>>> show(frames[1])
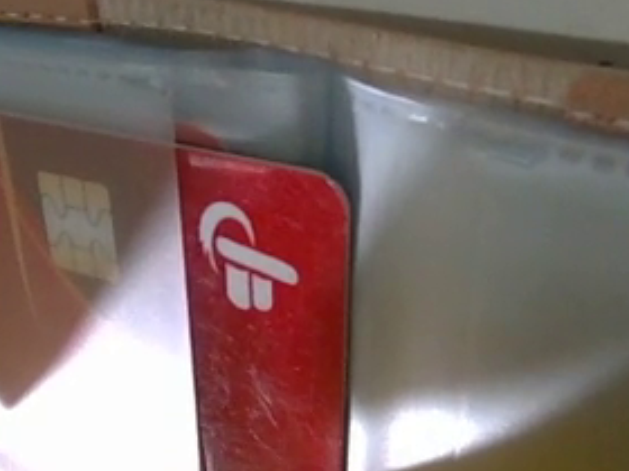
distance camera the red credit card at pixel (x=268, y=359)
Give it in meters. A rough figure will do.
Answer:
0.08m
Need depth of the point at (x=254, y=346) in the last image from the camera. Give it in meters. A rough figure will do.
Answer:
0.08m
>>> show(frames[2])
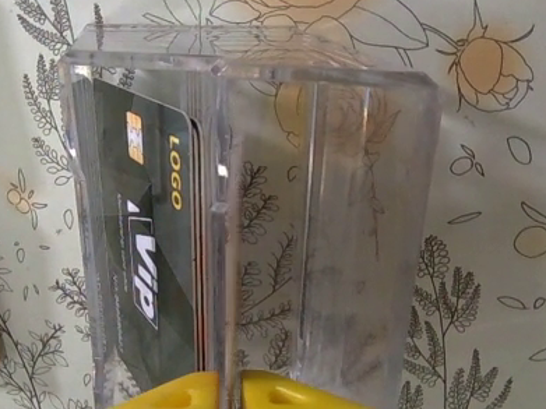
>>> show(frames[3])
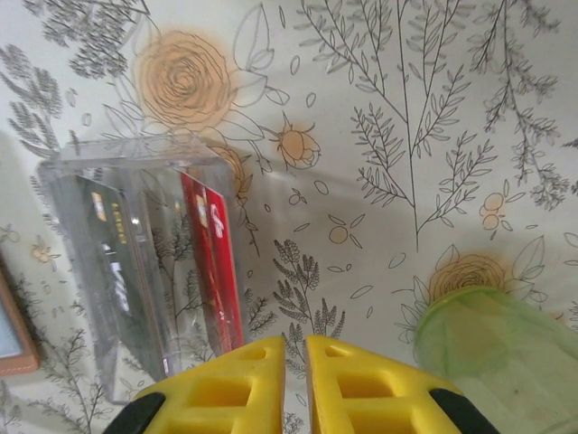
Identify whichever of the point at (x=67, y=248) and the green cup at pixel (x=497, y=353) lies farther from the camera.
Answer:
the point at (x=67, y=248)
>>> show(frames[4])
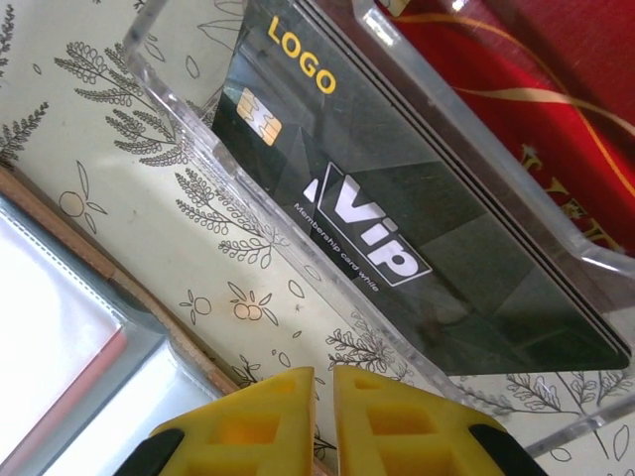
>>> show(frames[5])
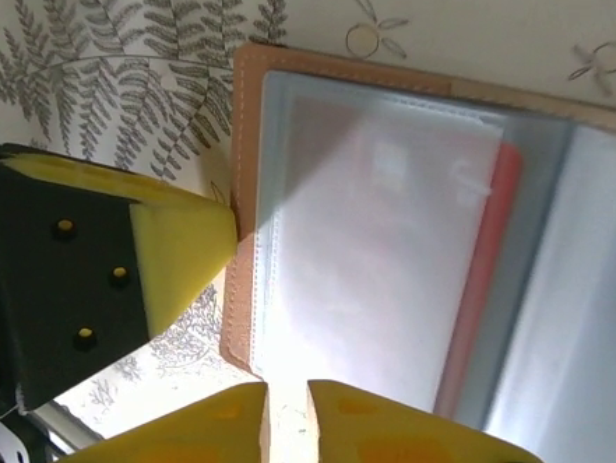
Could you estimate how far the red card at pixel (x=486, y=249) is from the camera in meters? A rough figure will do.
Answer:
0.12m
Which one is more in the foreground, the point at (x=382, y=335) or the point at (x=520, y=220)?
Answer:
the point at (x=520, y=220)
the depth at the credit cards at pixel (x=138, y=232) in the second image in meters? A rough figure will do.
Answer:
0.13m
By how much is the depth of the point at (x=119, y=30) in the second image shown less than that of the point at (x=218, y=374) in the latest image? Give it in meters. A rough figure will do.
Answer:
0.06m
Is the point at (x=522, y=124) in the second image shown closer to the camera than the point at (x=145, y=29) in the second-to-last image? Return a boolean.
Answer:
false
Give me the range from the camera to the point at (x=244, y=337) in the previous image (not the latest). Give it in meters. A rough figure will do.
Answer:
0.12m
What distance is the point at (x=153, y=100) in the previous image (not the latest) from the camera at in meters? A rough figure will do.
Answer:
0.11m
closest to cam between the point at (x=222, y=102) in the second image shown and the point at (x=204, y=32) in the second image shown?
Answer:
the point at (x=222, y=102) in the second image shown
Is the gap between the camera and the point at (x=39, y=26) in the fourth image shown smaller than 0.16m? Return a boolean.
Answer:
true
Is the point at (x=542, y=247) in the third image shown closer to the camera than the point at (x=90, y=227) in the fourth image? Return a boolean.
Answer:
false
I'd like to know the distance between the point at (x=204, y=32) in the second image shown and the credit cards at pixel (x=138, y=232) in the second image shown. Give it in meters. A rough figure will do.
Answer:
0.05m
